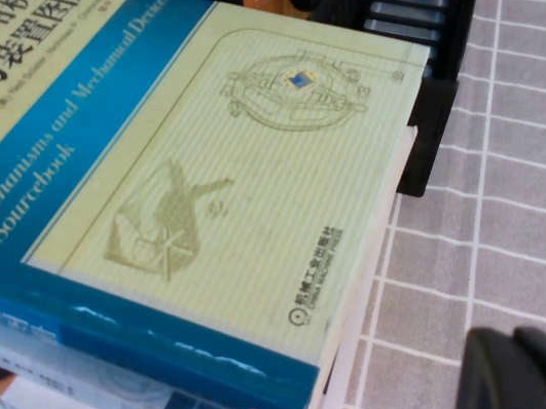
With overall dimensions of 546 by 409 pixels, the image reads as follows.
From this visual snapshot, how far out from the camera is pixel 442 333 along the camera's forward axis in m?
0.34

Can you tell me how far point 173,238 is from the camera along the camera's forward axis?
229mm

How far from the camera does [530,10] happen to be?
532mm

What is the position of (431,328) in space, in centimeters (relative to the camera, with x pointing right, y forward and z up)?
(8.5, 33.9, -6.7)

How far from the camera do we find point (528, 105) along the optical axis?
456mm

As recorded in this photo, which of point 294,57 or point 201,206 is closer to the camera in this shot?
point 201,206

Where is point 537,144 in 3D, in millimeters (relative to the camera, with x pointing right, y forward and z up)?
(180, 431, 41)

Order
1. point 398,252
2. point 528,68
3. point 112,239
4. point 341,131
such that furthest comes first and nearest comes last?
point 528,68 > point 398,252 > point 341,131 > point 112,239

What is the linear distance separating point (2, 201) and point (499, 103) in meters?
0.35

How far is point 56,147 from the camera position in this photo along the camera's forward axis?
25.6 cm

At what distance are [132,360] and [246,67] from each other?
0.485 feet

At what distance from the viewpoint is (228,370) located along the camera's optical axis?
200mm

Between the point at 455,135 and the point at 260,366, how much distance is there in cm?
28.7

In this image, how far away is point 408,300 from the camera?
0.35 meters

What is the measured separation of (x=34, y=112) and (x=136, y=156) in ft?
0.18

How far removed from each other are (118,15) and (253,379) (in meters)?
0.20

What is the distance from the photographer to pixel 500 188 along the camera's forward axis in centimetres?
40.4

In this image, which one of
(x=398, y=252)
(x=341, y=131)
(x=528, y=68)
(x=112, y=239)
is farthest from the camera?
(x=528, y=68)

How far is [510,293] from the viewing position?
0.35m

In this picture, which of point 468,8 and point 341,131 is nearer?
point 341,131

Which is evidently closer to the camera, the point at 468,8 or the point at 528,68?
the point at 468,8

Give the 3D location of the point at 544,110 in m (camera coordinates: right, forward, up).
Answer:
(0.194, 0.453, 0.067)

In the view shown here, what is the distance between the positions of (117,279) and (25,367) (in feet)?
0.21
